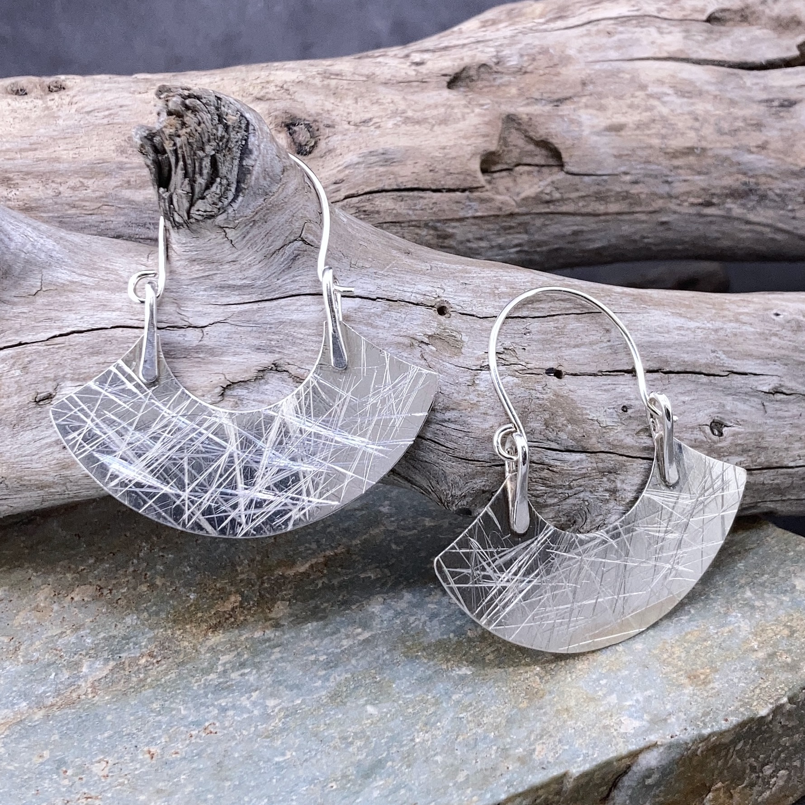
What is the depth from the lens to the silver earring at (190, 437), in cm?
10.8
